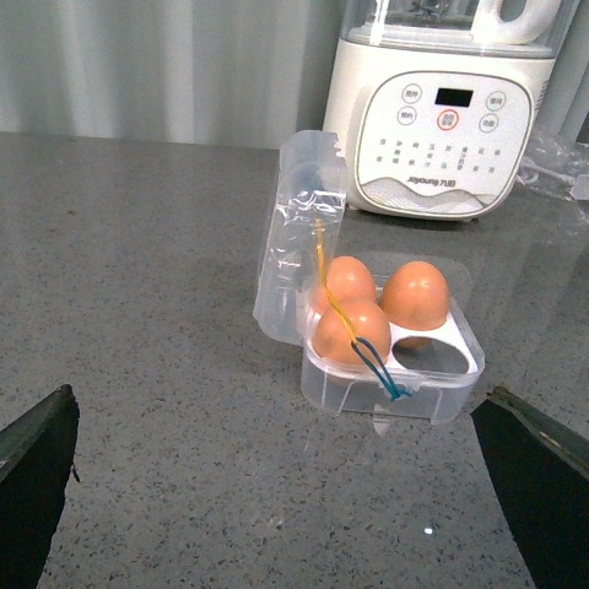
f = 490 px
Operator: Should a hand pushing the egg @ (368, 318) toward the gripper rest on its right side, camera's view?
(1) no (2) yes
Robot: 2
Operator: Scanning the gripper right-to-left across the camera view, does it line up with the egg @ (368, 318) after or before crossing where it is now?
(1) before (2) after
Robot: 1
